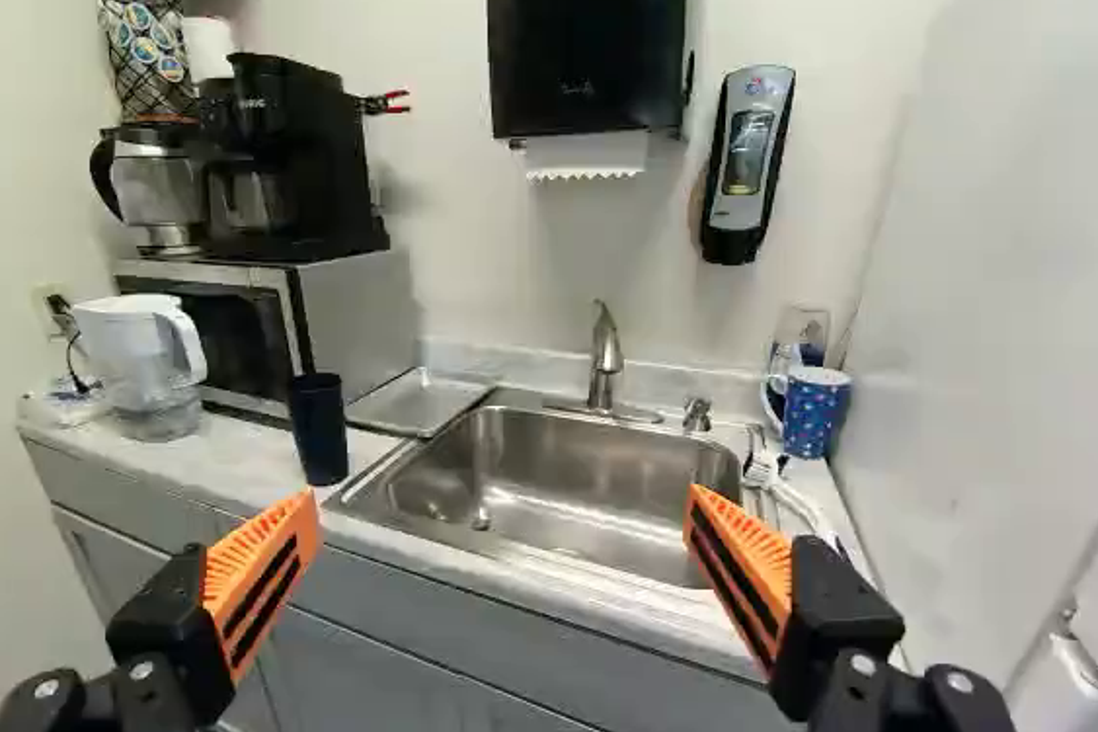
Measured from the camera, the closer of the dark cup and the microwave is the dark cup.
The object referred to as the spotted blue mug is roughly 148 millimeters long.
